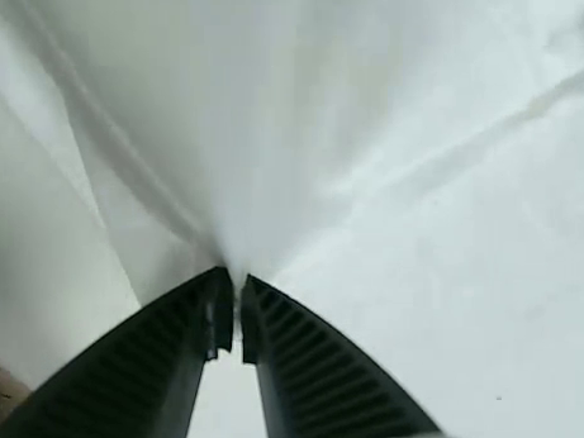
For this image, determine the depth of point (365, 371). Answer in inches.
3.9in.
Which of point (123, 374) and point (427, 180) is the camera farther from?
Point (427, 180).
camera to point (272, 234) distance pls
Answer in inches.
6.1in.
